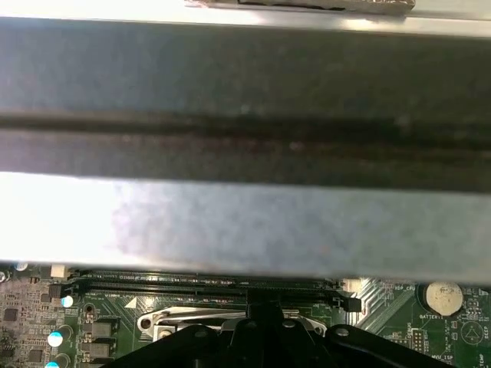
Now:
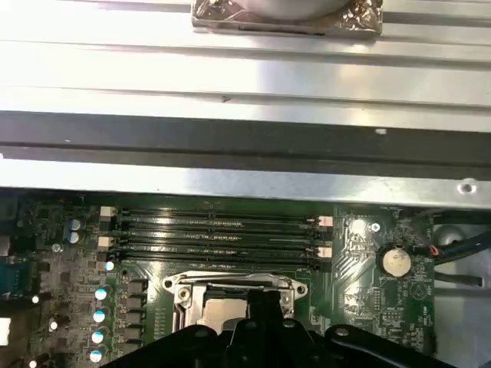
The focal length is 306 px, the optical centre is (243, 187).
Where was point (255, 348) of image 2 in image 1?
on the gripper
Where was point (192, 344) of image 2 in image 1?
on the gripper
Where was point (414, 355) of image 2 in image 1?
on the gripper
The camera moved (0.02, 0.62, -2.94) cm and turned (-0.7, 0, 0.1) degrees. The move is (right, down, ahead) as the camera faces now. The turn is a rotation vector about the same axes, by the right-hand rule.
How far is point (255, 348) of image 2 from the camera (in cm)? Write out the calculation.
Same point in image 1: it moves with the camera, so can't triangulate
Depth by eye ≈ 9.5 cm
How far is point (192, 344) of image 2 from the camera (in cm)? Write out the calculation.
Same point in image 1: it moves with the camera, so can't triangulate
Depth by eye ≈ 10.0 cm
